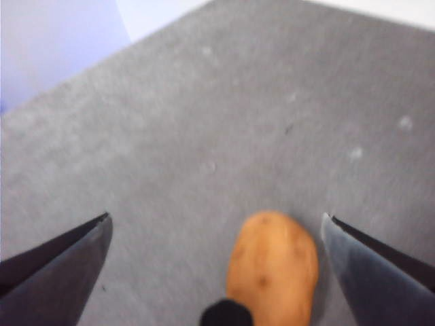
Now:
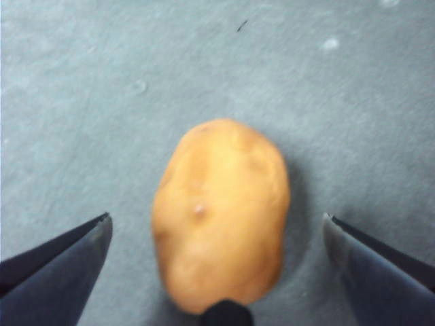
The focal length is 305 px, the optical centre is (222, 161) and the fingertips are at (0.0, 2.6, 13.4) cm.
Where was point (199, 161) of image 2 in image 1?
[262, 246]
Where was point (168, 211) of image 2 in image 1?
[242, 276]
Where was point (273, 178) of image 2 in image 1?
[309, 263]
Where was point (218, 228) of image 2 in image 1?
[274, 292]
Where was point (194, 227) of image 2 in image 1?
[259, 289]
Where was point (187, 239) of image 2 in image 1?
[254, 296]
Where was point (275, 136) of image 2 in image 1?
[309, 221]
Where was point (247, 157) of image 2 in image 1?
[293, 247]
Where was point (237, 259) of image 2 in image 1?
[284, 313]
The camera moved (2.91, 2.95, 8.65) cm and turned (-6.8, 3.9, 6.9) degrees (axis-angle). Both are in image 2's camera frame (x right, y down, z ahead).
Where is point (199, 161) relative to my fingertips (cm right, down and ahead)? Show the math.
In image 1: (262, 246)
Lens distortion: small
Without the rotation = (262, 246) rotated by (6.8, -3.9, -6.9) degrees = (248, 204)
Parallax in x = 248 − 199 = 49 px
Pixels from centre = 248 − 222 = 26 px
Depth = (focal length × move right − pixels from centre × move ahead) ÷ parallax = (305 × 2.91 − 26 × 8.65) ÷ 49 = (887.55 − 224.9) ÷ 49 = 662.65 ÷ 49 = 13.5 cm
Right of the camera = (x − centre x) × depth ÷ focal length = (199 − 222) × 13.5 ÷ 305 = -1.0 cm
Down from the camera = (y − centre y) × depth ÷ focal length = (161 − 161) × 13.5 ÷ 305 = 0.0 cm
Offset = (right, down, depth) − fingertips = (-1.0, 0.0, 13.5) − (0.0, 2.6, 13.4) = (-1.0, -2.6, 0.1) cm
Between the fingers? no
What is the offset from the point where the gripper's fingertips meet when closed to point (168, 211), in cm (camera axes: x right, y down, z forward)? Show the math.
In image 1: (242, 276)
Lens distortion: small
Without the rotation = (242, 276) rotated by (6.8, -3.9, -6.9) degrees = (232, 234)
Parallax in x = 232 − 168 = 64 px
Pixels from centre = 232 − 222 = 10 px
Depth = (focal length × move right − pixels from centre × move ahead) ÷ parallax = (305 × 2.91 − 10 × 8.65) ÷ 64 = (887.55 − 86.5) ÷ 64 = 801.05 ÷ 64 = 12.5 cm
Right of the camera = (x − centre x) × depth ÷ focal length = (168 − 222) × 12.5 ÷ 305 = -2.2 cm
Down from the camera = (y − centre y) × depth ÷ focal length = (211 − 161) × 12.5 ÷ 305 = 2.0 cm
Offset = (right, down, depth) − fingertips = (-2.2, 2.0, 12.5) − (0.0, 2.6, 13.4) = (-2.2, -0.6, -0.9) cm
Between the fingers? maybe
